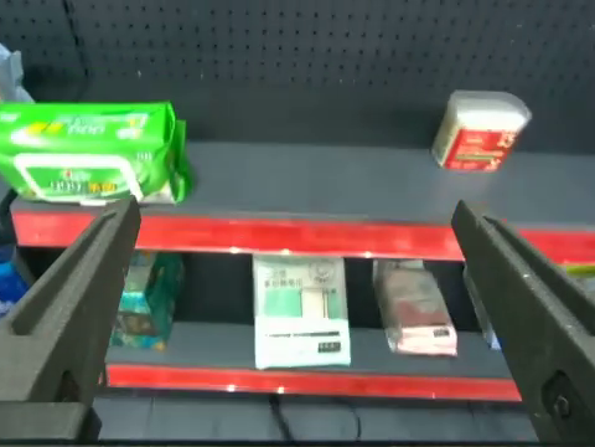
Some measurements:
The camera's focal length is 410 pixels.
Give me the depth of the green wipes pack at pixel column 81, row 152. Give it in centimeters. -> roughly 40cm
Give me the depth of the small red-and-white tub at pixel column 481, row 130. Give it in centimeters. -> roughly 47cm
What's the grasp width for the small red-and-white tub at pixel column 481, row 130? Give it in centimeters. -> roughly 9cm
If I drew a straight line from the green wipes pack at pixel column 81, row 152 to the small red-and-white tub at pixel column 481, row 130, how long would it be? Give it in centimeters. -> roughly 44cm
